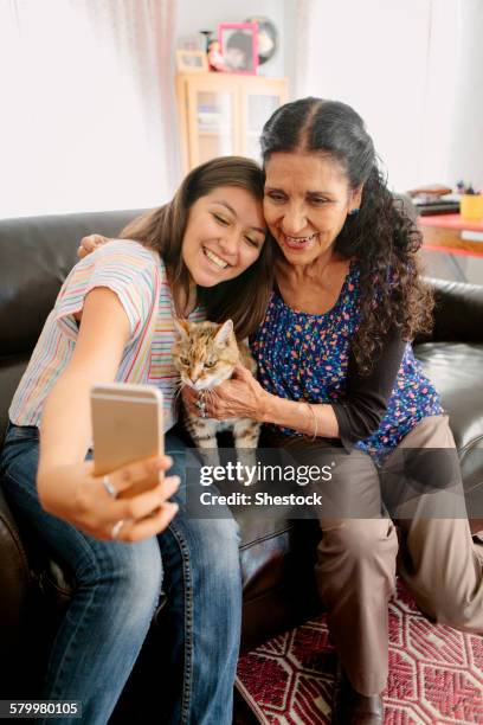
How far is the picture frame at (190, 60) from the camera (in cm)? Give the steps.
Edge pixels: (175, 61), (207, 61)
Actual span ≈ 21.4 cm
Span in the image = 207 - 175 = 32 px
Focal length ≈ 530 px
Depth = focal length · actual span / span in the image = 530 · 21.4 / 32 = 354.4 cm
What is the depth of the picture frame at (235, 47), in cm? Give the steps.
Edge pixels: (241, 22), (241, 73)
Actual span ≈ 36.3 cm
Span in the image = 73 - 22 = 51 px
Depth = focal length · actual span / span in the image = 530 · 36.3 / 51 = 377.2 cm
